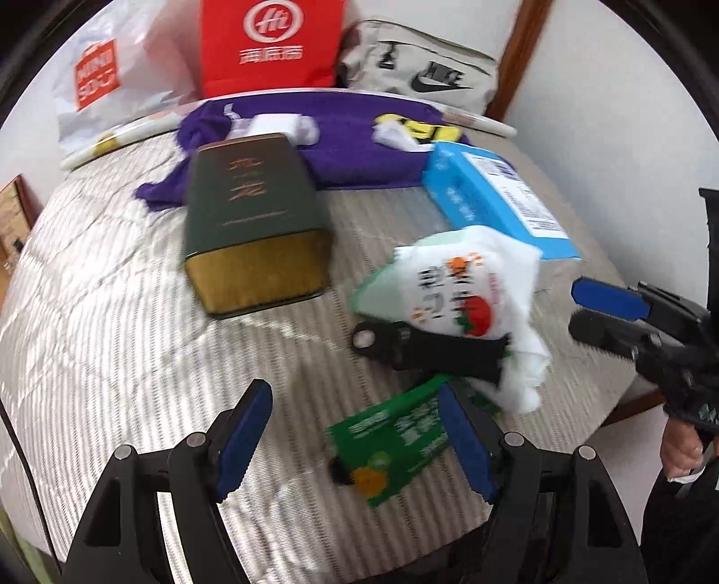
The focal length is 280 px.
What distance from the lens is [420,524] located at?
0.122 meters

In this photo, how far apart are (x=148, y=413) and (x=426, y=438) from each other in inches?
6.43

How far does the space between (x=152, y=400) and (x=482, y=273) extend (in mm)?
210

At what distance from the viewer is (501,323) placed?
0.451 feet

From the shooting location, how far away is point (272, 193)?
0.135 m

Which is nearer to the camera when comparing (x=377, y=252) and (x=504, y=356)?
(x=504, y=356)

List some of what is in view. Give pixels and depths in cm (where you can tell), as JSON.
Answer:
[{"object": "printed packet", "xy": [454, 297], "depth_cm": 14.8}, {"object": "green packet", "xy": [396, 443], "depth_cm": 13.1}, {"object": "striped mattress", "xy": [113, 324]}, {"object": "dark green box", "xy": [256, 220], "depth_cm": 12.3}]

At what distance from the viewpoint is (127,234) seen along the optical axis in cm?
18.1

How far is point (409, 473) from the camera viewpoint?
5.07 inches

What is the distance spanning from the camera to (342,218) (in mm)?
225

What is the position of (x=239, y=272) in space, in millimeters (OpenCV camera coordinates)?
(-60, -21, 133)

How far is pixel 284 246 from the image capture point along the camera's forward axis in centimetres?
13.0

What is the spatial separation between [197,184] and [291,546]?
8.41 inches

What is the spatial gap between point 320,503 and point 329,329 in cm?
10.5

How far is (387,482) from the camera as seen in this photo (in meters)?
0.125

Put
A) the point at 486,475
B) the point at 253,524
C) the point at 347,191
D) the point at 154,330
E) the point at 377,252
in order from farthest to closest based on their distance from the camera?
the point at 347,191 → the point at 377,252 → the point at 154,330 → the point at 253,524 → the point at 486,475

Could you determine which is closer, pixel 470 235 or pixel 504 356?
pixel 504 356

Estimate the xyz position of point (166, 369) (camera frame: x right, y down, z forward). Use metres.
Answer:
(-0.116, 0.035, 0.139)
